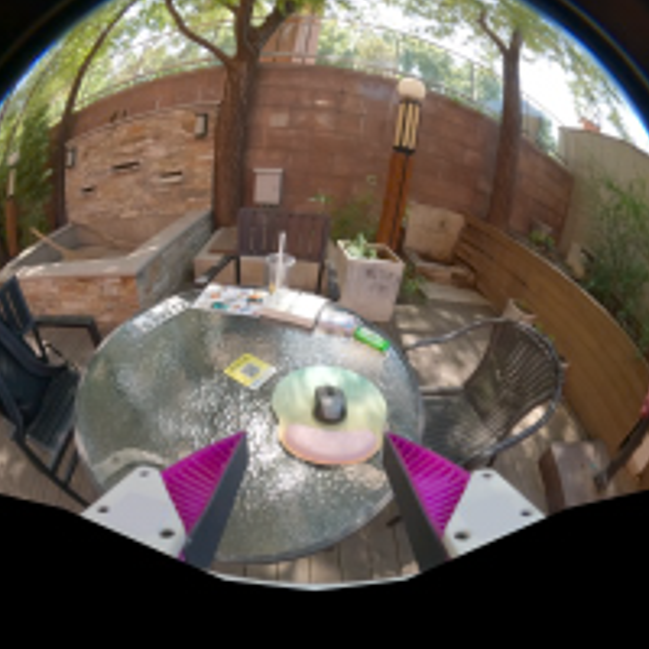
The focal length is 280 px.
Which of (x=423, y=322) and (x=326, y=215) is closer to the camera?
(x=326, y=215)

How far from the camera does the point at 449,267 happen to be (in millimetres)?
3356

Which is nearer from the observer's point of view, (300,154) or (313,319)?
(313,319)

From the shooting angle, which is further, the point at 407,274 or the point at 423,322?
the point at 407,274

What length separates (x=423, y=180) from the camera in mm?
3259

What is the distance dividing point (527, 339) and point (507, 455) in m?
0.874

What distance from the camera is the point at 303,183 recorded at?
10.680 ft

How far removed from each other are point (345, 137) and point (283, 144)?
76.0 cm

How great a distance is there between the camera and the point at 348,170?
319.9 centimetres

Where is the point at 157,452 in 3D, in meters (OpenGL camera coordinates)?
(-0.283, -0.216, -0.384)

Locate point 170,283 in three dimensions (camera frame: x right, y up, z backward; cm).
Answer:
(-131.1, 35.7, -215.9)

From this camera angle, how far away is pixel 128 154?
2.430 m

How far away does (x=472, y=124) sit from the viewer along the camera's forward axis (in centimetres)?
275.6

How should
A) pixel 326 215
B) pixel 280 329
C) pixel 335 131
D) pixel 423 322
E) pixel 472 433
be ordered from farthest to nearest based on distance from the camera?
1. pixel 335 131
2. pixel 423 322
3. pixel 326 215
4. pixel 472 433
5. pixel 280 329

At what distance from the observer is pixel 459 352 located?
2063mm

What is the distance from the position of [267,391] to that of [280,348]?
0.458 ft

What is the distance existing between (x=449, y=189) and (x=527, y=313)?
6.801 feet

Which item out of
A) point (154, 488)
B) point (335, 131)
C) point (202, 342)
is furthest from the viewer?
point (335, 131)

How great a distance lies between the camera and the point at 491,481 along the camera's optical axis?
0.088 m

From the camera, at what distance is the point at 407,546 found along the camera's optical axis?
0.847 metres

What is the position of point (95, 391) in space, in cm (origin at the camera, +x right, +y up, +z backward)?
(-49.1, -13.9, -44.6)

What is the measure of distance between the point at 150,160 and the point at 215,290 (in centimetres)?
315.1

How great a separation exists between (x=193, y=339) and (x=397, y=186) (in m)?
2.160
